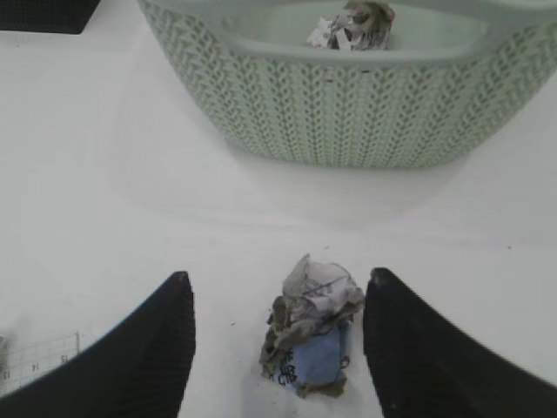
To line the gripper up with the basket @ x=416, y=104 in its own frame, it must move 4.2 centimeters up.
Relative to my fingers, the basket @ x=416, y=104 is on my right.
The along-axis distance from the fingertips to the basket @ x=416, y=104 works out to 3.4 centimeters.
